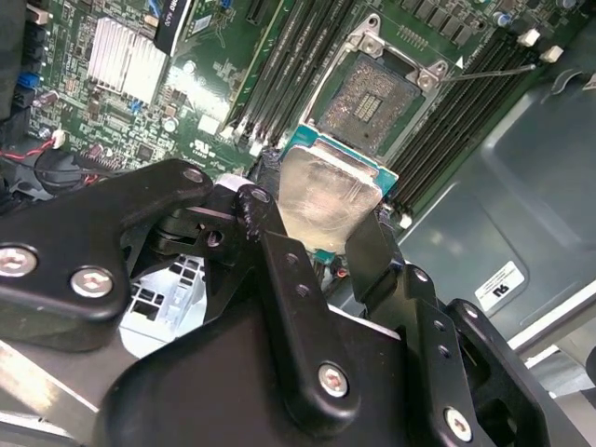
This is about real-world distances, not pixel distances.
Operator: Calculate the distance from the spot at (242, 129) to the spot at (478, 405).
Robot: 22.5 cm
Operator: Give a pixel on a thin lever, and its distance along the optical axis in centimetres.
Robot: (499, 73), 24.5 cm
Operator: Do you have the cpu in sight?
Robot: Yes
